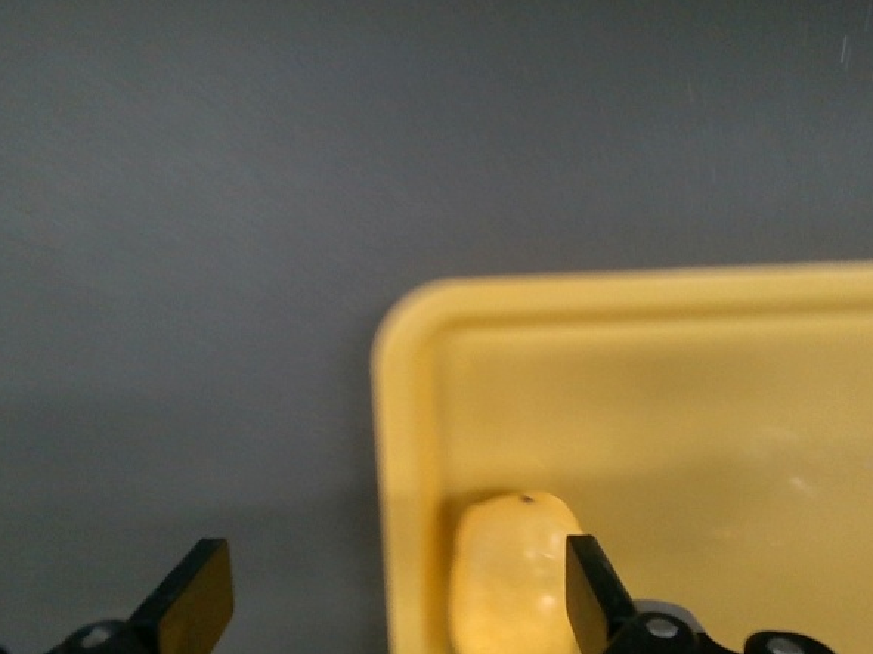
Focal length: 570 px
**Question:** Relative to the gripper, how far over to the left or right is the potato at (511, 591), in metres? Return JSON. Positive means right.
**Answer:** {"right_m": 0.042}

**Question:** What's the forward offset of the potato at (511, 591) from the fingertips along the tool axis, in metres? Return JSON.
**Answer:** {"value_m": 0.069}

